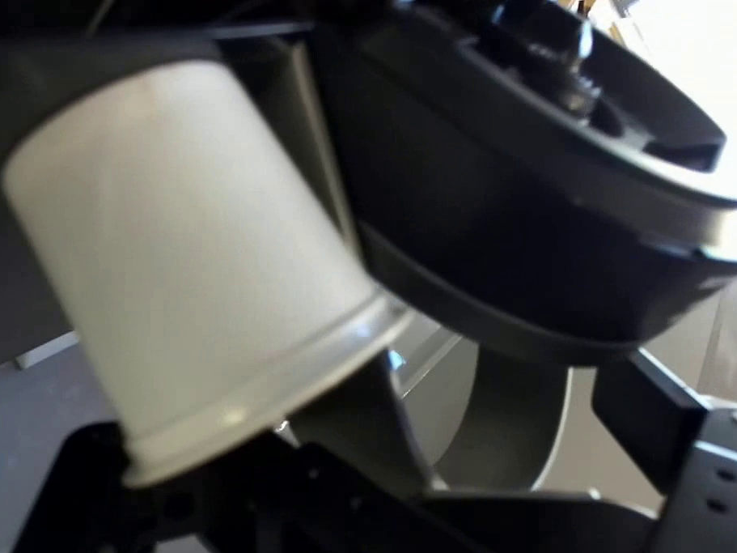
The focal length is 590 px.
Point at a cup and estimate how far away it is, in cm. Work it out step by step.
Location: (189, 268)
Endpoints: (106, 87), (280, 420)
Size in the image = sqrt((280 - 106)^2 + (420 - 87)^2) = 376 px
Physical size ≈ 4.5 cm
Depth = focal length * physical size / size in the image = 590 * 4.5 / 376 = 7.1 cm
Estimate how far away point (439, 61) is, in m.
0.099
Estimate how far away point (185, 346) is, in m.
0.071
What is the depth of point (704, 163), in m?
0.126
